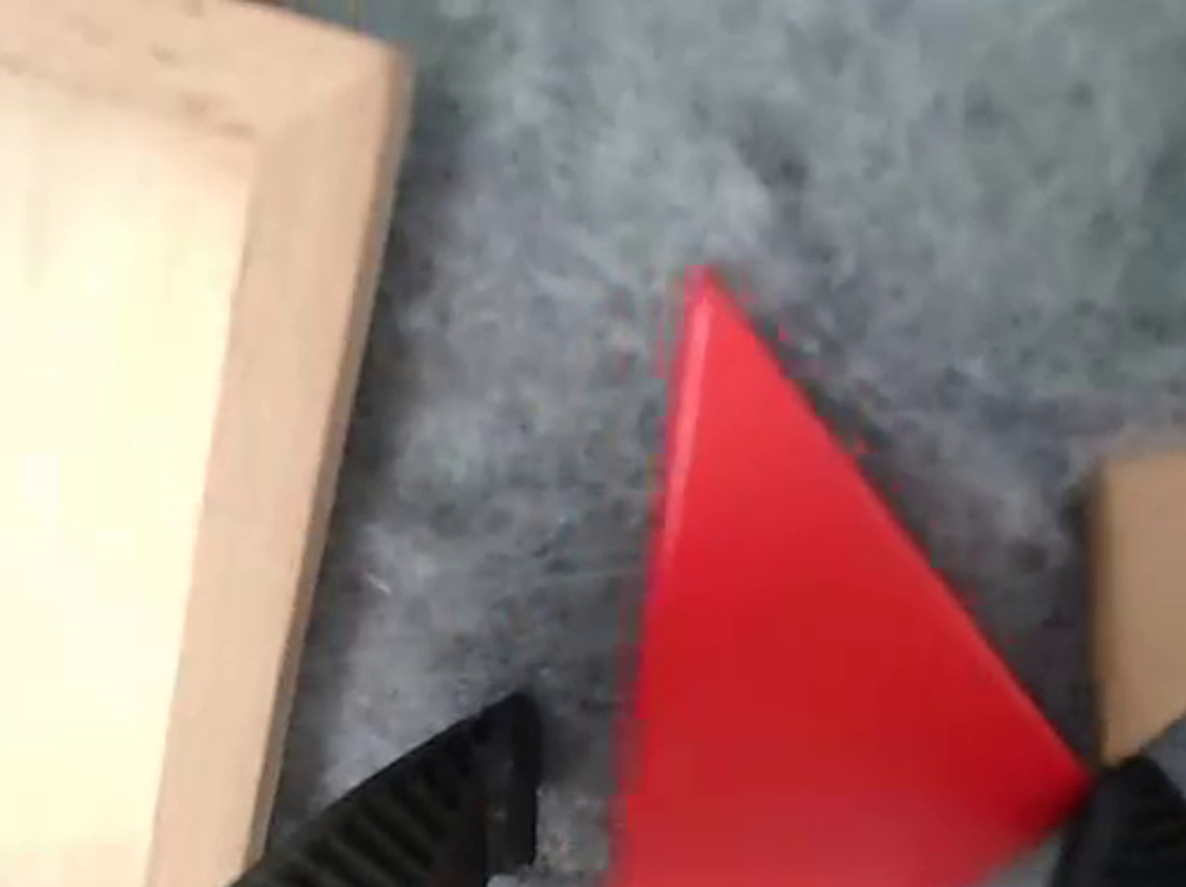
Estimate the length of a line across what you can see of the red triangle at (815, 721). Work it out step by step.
True size ≈ 4.6 cm
Edges: (631, 696), (1075, 757)
Apparent size = √((1075 - 631)² + (757 - 696)²) = 448 px
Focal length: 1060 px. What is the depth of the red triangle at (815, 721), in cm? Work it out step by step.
Distance = focal length · true size / apparent size = 1060 · 4.6 / 448 = 10.9 cm
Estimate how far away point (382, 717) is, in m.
0.116
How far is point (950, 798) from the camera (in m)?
0.110
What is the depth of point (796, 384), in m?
0.101
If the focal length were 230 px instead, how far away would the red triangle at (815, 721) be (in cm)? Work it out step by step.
Distance = focal length · true size / apparent size = 230 · 4.6 / 448 = 2.4 cm
